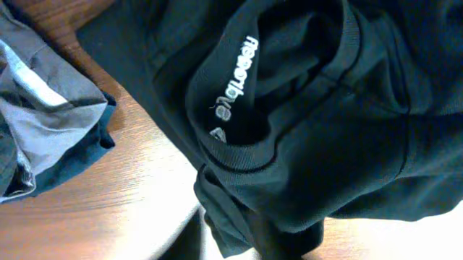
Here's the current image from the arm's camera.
lateral correction for the black garment at (341, 132) - Right
remaining stroke from fingertips to the black garment at (341, 132) - 5.8 centimeters
the black garment at (341, 132) above/below tool axis (wrist cam) - 0.8 centimeters up
